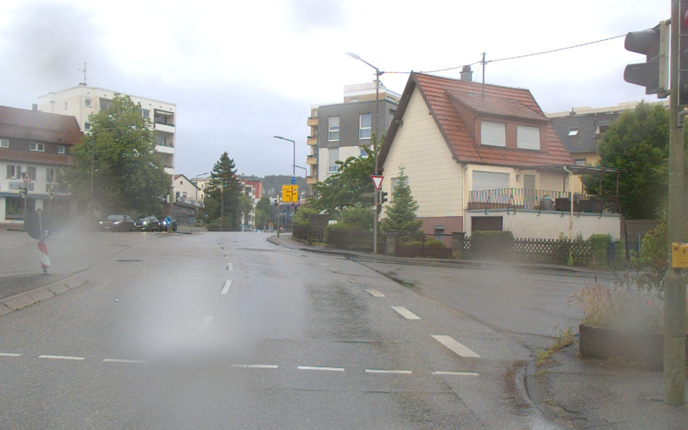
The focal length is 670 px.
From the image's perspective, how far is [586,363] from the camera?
7.06m

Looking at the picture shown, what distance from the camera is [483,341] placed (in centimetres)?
903

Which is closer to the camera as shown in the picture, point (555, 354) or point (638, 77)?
point (638, 77)

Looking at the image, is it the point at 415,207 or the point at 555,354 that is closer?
the point at 555,354

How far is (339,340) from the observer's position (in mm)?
8736

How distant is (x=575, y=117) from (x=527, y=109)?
24.3m

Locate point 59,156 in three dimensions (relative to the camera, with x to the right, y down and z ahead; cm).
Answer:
(-3263, -638, 7706)

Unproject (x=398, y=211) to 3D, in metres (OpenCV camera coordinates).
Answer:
(2.61, -0.16, 32.25)

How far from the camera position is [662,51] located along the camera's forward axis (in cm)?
582

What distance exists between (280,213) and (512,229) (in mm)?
35041

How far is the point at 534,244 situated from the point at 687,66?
26072 mm

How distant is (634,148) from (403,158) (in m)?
13.9

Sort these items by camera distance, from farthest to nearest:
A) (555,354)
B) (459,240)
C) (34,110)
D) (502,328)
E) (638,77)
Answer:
(34,110), (459,240), (502,328), (555,354), (638,77)

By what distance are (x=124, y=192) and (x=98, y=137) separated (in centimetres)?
621

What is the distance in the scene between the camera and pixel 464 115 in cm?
3473

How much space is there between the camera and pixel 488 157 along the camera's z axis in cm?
3348

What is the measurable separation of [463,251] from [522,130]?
9.88 m

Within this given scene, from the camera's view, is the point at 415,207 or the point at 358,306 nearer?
the point at 358,306

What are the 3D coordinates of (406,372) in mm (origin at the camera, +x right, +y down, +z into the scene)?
(650, 1549, 6965)

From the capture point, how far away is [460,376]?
6.88 metres

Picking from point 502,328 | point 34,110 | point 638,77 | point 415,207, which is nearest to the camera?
point 638,77

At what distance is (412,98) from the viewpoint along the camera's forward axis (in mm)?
36696

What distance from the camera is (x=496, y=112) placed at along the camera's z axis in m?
34.5
